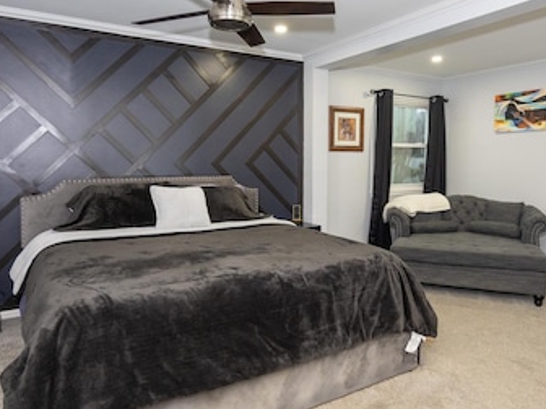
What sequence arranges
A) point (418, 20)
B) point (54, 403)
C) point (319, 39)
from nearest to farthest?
point (54, 403), point (418, 20), point (319, 39)

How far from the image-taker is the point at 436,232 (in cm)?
466

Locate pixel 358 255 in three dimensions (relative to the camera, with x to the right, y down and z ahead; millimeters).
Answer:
(513, 297, 2594)

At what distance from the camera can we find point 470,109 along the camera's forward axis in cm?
551

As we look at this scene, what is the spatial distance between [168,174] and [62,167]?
0.91 metres

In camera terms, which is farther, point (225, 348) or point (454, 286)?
point (454, 286)

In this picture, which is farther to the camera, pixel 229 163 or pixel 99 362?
pixel 229 163

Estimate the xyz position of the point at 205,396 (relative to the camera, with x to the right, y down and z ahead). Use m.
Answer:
(-0.30, 0.86, 2.04)

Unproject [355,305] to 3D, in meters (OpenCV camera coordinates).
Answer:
(0.46, 0.56, 2.45)

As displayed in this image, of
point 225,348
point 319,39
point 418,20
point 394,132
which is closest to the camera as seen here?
point 225,348

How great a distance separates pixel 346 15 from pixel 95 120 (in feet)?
7.75

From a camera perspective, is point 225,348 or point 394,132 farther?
point 394,132

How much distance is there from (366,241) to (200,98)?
2.69 m

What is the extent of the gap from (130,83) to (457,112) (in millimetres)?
4154

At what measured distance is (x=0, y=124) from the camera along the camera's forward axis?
3.53 meters

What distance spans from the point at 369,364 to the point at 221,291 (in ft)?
3.44

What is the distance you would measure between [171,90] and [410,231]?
285cm

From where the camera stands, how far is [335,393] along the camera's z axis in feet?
7.99

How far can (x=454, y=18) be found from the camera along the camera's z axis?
3066 millimetres

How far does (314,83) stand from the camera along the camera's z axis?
470 centimetres

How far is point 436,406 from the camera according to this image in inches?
91.7

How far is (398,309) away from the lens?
8.49 ft

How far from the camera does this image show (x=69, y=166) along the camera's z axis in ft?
12.5
